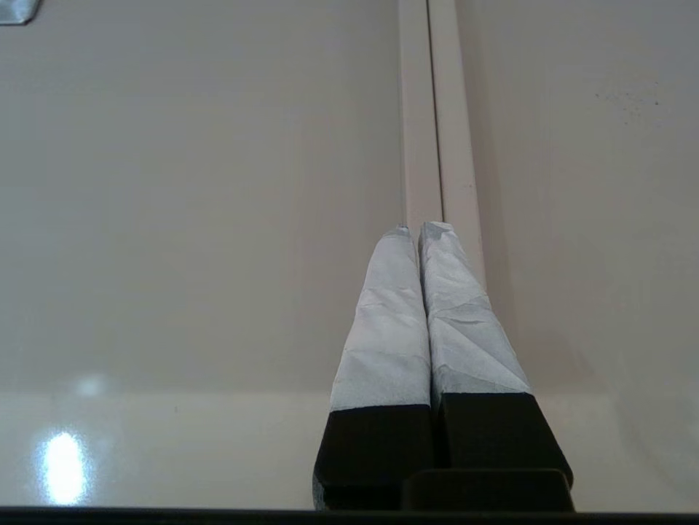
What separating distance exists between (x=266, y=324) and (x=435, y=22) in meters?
0.133

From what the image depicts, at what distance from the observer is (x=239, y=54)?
19.5cm

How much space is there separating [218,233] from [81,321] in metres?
0.053

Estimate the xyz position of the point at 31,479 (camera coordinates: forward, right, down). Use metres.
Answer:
(0.144, -0.095, 0.065)

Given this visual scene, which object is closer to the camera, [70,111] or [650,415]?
[650,415]

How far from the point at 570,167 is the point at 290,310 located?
0.112m

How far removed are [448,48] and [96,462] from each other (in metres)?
0.186

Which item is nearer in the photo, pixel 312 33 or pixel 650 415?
pixel 650 415

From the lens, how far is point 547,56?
18.5 cm

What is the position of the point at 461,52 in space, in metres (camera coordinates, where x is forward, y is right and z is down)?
(0.189, 0.045, -0.084)

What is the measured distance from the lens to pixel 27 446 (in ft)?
0.484

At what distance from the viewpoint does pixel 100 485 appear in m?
0.142

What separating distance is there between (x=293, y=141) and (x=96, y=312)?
9.1 centimetres

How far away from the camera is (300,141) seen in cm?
18.0

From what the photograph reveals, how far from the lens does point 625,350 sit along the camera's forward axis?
145mm

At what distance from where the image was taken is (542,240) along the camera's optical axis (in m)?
0.160

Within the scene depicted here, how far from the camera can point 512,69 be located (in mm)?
184

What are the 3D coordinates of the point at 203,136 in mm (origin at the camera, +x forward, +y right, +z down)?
(183, -55, -48)

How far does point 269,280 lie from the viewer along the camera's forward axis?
0.162 meters

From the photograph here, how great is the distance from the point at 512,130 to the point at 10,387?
0.193 metres
